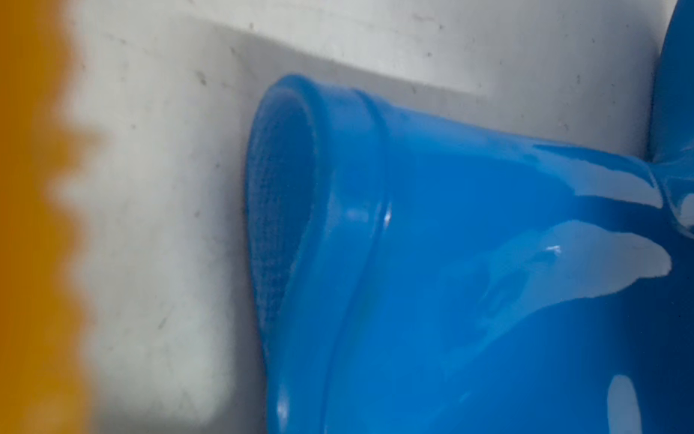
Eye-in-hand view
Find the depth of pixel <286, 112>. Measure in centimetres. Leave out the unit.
7.9
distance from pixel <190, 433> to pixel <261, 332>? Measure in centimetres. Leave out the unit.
2.0
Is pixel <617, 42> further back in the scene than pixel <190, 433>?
yes
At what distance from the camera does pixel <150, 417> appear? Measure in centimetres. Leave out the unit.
7.7
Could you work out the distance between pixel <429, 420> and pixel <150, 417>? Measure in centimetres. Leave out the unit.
5.7
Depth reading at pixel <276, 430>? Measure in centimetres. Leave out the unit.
8.3
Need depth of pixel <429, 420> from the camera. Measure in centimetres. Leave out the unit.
10.6
